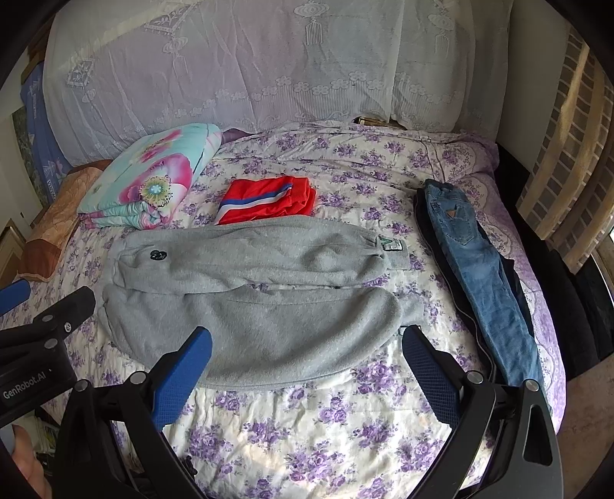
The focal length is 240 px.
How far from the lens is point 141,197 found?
0.472 meters

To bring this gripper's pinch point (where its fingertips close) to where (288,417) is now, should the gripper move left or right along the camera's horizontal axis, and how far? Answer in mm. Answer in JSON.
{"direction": "left", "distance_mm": 31}

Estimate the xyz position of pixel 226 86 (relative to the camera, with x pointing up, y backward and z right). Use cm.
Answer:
(58.0, -59.2, -27.3)

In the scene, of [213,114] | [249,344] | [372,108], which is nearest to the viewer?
[249,344]

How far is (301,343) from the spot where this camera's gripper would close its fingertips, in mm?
244

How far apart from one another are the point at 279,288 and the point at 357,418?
266mm

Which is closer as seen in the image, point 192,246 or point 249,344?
point 249,344

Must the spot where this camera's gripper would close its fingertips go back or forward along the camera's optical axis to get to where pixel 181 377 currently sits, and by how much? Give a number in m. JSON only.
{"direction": "back", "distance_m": 0.051}

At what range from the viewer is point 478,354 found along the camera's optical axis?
33.1cm

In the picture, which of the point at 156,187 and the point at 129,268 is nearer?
the point at 129,268

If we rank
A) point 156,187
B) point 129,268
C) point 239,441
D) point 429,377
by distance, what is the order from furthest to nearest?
point 156,187 → point 129,268 → point 239,441 → point 429,377

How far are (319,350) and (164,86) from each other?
932 millimetres

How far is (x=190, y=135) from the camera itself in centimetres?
62.7

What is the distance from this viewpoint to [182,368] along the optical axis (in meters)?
0.081

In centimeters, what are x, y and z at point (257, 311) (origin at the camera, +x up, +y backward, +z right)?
(-8.6, -39.2, -8.7)

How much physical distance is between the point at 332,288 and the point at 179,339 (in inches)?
11.73

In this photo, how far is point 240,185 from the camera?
0.579 meters

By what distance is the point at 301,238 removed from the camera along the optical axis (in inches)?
19.17

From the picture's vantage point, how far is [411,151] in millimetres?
630

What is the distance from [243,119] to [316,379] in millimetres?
816

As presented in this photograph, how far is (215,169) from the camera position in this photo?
68.9 cm

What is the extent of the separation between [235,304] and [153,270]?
0.623ft

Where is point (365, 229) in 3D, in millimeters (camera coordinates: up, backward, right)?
(71, -509, 127)

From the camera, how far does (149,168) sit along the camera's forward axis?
1.714 feet

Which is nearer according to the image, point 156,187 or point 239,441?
point 239,441

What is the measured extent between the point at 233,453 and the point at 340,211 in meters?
0.547

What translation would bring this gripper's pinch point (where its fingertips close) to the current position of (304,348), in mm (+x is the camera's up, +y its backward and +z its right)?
(-95, -212, -6)
